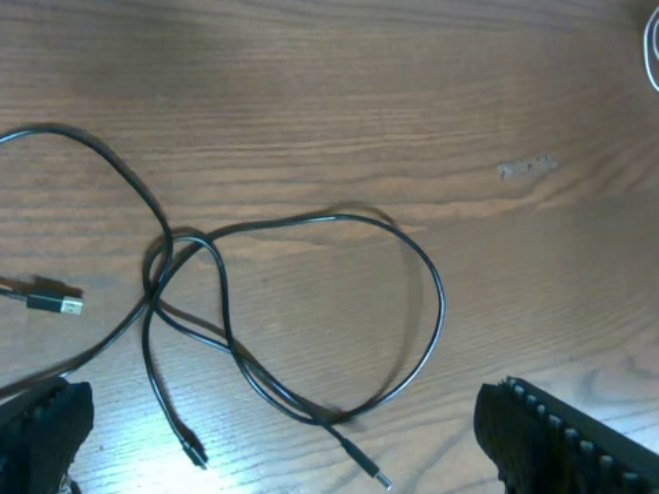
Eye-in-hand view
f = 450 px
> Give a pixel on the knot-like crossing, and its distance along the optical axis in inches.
x=164, y=260, 13 inches
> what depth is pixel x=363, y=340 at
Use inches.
15 inches
